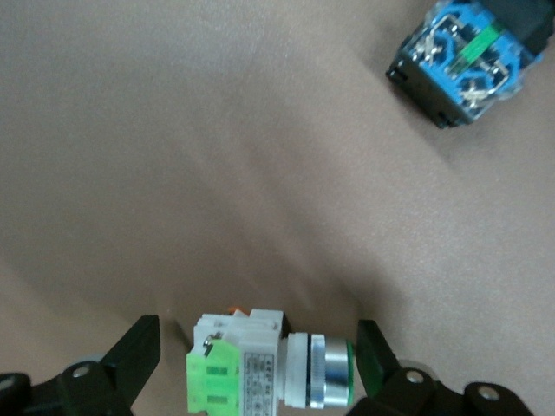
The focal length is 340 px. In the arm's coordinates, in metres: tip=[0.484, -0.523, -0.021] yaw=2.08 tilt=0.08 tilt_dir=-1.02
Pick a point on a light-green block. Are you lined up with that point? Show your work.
Light-green block: at (214, 380)
Going straight down, the gripper lands at: (259, 338)
Gap right in the image ≈ -0.010 m
Gap up in the image ≈ 0.005 m, after correcting for the viewing angle (in raw pixels, the point is below the landing spot)
Image right, in the arm's axes = (cos(yaw), sin(yaw)) = (cos(2.08), sin(2.08)) = (-0.487, 0.873)
Image up, in the arm's axes = (-sin(yaw), cos(yaw)) = (-0.873, -0.487)
Move = gap right * image right + gap up * image up = -0.010 * (-0.487, 0.873) + 0.005 * (-0.873, -0.487) = (0.001, -0.011) m
Target = tip + move = (0.484, -0.523) + (0.001, -0.011) = (0.485, -0.534) m
Length of the move = sqrt(0.001^2 + (-0.011)^2) = 0.011 m
Lined up (within 0.02 m)? 0.011 < 0.02, so yes
